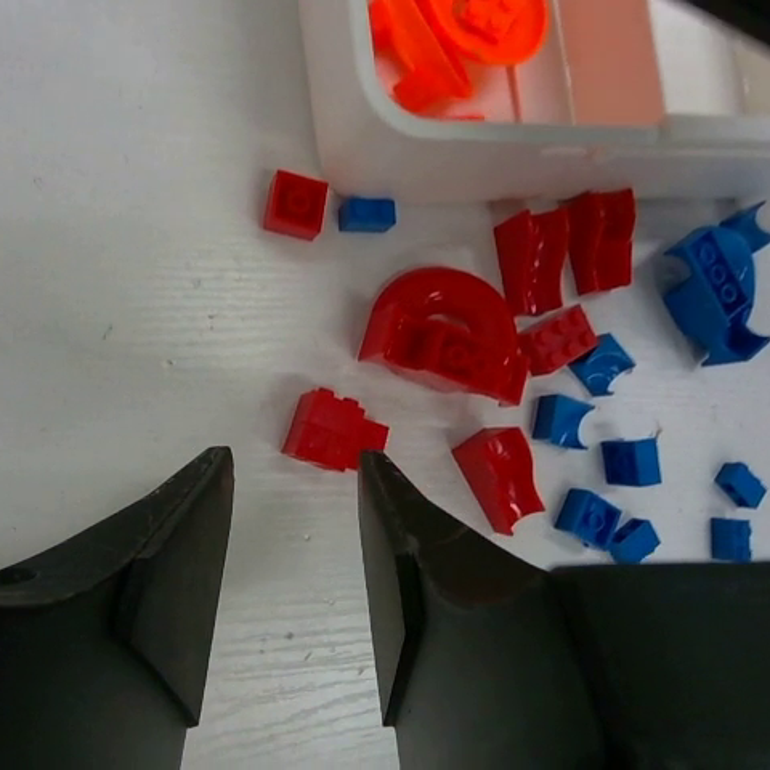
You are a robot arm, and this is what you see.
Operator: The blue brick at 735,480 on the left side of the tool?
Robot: nope
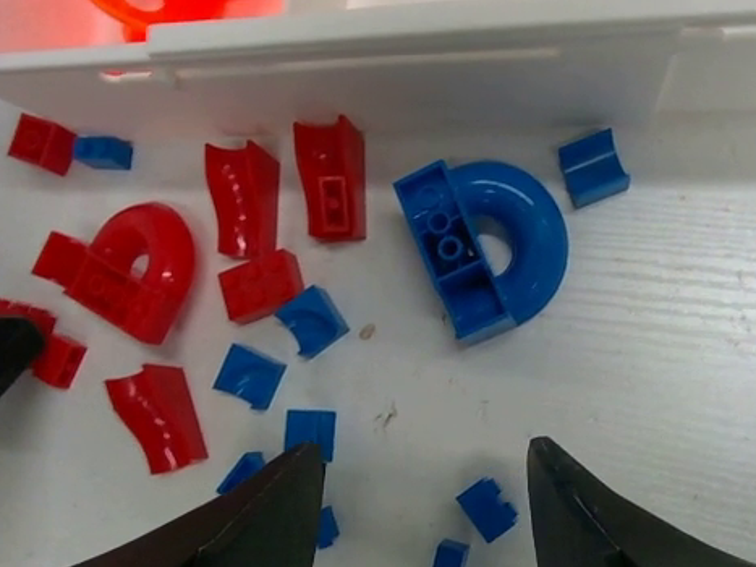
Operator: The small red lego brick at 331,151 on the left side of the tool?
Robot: yep
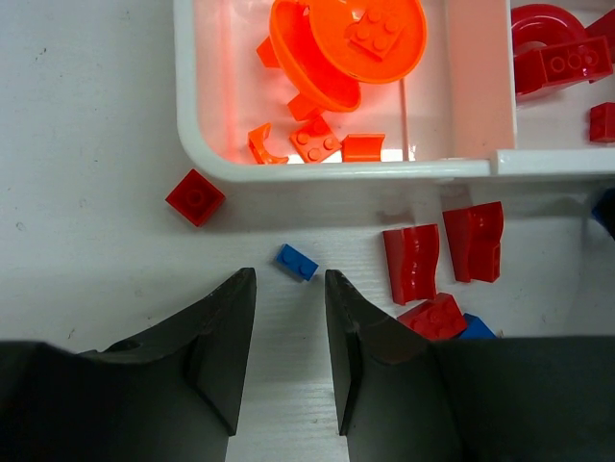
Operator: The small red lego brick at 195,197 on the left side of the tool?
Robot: yep
